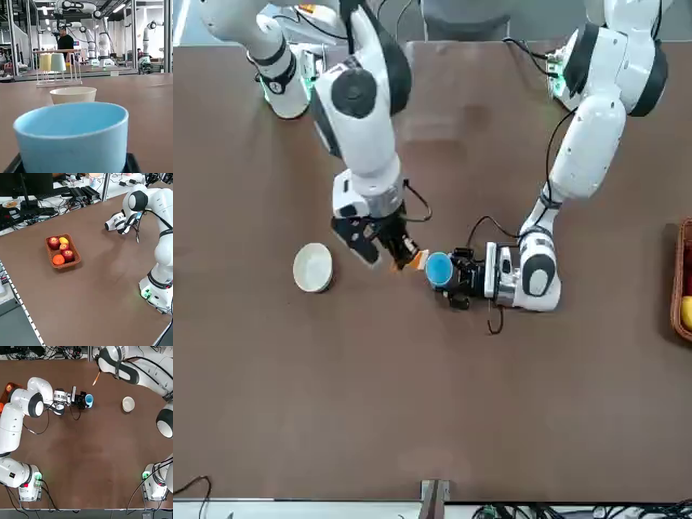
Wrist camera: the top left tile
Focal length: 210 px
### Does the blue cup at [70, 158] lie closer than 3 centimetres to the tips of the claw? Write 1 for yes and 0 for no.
0

